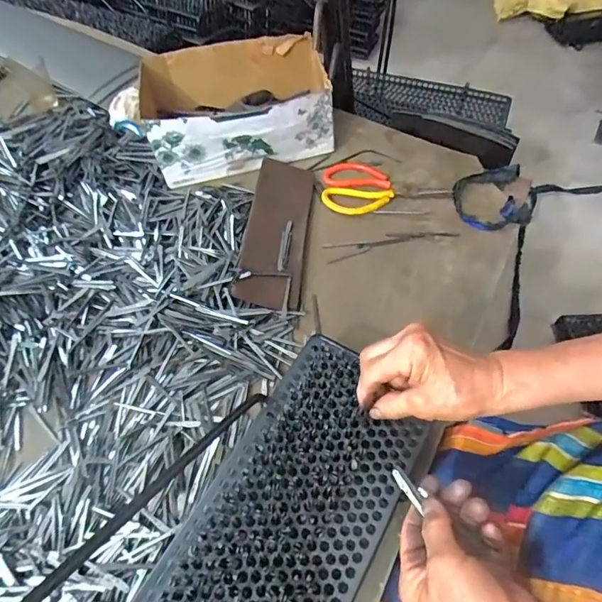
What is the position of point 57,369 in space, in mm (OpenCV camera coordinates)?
(-287, 81, 531)

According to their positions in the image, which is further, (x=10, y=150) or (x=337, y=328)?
(x=10, y=150)

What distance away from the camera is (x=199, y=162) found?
0.697 meters

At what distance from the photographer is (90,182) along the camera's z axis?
2.366ft

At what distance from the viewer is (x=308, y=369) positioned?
0.446m

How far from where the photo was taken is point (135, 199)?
70.1 centimetres

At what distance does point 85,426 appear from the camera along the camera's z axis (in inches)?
19.60

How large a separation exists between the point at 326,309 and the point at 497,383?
0.857 feet

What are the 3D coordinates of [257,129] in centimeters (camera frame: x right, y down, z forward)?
(-6.5, -25.4, 66.6)

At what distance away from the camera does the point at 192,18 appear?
1151 mm

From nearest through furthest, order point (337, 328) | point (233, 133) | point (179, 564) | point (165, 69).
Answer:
point (179, 564)
point (337, 328)
point (233, 133)
point (165, 69)

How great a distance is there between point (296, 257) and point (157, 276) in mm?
184

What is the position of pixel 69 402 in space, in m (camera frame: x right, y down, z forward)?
(-0.264, 0.116, 0.515)

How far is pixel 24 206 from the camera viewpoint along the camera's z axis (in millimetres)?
692

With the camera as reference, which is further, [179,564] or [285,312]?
[285,312]

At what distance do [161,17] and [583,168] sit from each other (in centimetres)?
131.4

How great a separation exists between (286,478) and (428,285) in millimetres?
315

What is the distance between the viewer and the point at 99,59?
915mm

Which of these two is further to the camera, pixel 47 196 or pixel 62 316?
pixel 47 196

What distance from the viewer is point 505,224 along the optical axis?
2.053 ft

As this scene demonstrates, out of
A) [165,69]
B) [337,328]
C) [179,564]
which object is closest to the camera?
[179,564]

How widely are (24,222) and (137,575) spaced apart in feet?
1.733

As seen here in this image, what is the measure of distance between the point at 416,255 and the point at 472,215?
10.6 centimetres
